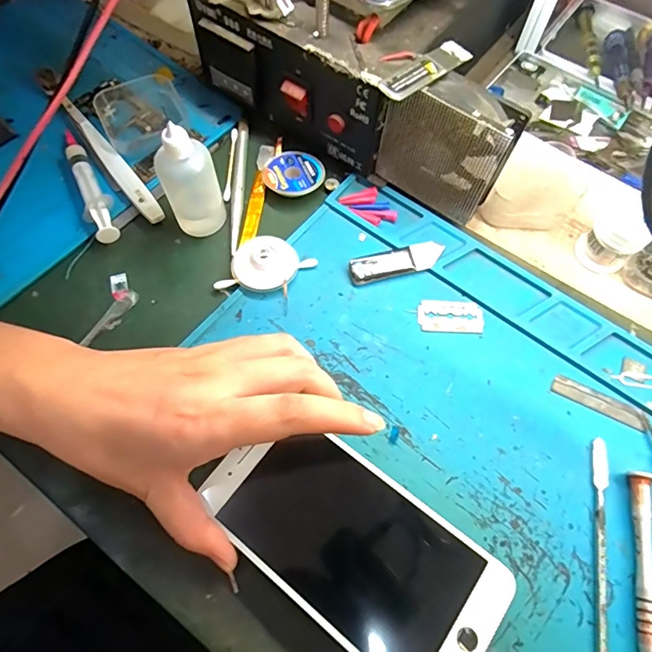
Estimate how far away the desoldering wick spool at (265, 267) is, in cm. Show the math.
Opposite edges: (231, 264), (299, 264)
Physical size across the view ≈ 4.6 cm
Apparent size = 299 - 231 = 68 px
Focal length ≈ 460 px
Distance from the camera = focal length · physical size / apparent size = 460 · 4.6 / 68 = 31.1 cm
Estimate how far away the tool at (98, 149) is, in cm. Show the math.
Opposite edges: (39, 70), (160, 222)
Physical size across the view ≈ 15.0 cm
Apparent size = √((160 - 39)² + (222 - 70)²) = 194 px
Distance from the camera = focal length · physical size / apparent size = 460 · 15.0 / 194 = 35.6 cm
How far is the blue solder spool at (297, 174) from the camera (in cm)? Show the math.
Opposite edges: (261, 173), (325, 173)
Physical size across the view ≈ 4.8 cm
Apparent size = 325 - 261 = 64 px
Distance from the camera = focal length · physical size / apparent size = 460 · 4.8 / 64 = 34.5 cm
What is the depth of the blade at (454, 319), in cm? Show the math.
Opposite edges: (416, 315), (483, 318)
Physical size across the view ≈ 4.4 cm
Apparent size = √((483 - 416)² + (318 - 315)²) = 67 px
Distance from the camera = focal length · physical size / apparent size = 460 · 4.4 / 67 = 30.2 cm
